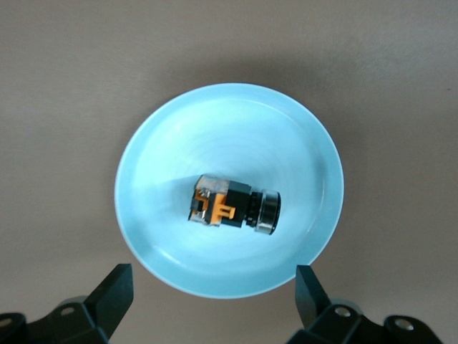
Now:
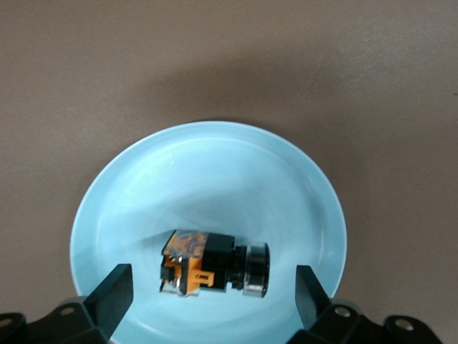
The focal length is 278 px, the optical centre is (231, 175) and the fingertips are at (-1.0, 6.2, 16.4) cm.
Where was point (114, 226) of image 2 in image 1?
[153, 165]
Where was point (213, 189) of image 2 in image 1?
[237, 144]
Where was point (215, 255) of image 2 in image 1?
[237, 194]
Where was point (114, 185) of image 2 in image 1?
[154, 132]
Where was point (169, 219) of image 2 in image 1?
[198, 166]
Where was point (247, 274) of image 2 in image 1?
[261, 214]
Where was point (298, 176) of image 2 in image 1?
[308, 141]
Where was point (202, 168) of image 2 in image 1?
[229, 125]
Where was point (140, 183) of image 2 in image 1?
[175, 133]
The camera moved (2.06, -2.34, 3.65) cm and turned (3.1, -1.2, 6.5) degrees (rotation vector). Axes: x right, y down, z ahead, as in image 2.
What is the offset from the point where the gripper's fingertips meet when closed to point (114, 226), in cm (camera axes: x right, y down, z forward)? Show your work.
Match in image 1: (153, 165)
Lens distortion: small
With the camera's turn undone = (153, 165) rotated by (-3.1, 1.2, -6.5) degrees = (159, 189)
Disparity in x = 159 - 114 = 45 px
Pixels from centre = 159 - 231 = -72 px
Depth = (focal length * move right - pixels from centre * move ahead) / disparity = (278 * 2.06 - (-72) * 3.65) / 45 = (572.68 - (-262.8)) / 45 = 835.48 / 45 = 18.6 cm
Right of the camera = (x - centre x) * depth / focal length = (114 - 231) * 18.6 / 278 = -7.8 cm
Down from the camera = (y - centre y) * depth / focal length = (226 - 175) * 18.6 / 278 = 3.4 cm
Offset = (right, down, depth) - fingertips = (-7.8, 3.4, 18.6) - (-1.0, 6.2, 16.4) = (-6.8, -2.8, 2.2) cm
Is that point where the fingertips would close? no
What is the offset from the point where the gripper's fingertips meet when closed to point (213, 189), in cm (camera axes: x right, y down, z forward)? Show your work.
Match in image 1: (237, 144)
Lens distortion: small
With the camera's turn undone = (237, 144) rotated by (-3.1, 1.2, -6.5) degrees = (240, 158)
Disparity in y = 158 - 189 = -31 px
Pixels from centre = 158 - 175 = -17 px
Depth = (focal length * move down - pixels from centre * move ahead) / disparity = (278 * (-2.34) - (-17) * 3.65) / (-31) = (-650.52 - (-62.05)) / (-31) = -588.47 / (-31) = 19.0 cm
Right of the camera = (x - centre x) * depth / focal length = (213 - 231) * 19.0 / 278 = -1.2 cm
Down from the camera = (y - centre y) * depth / focal length = (189 - 175) * 19.0 / 278 = 1.0 cm
Offset = (right, down, depth) - fingertips = (-1.2, 1.0, 19.0) - (-1.0, 6.2, 16.4) = (-0.2, -5.2, 2.6) cm
Is that point where the fingertips would close? no
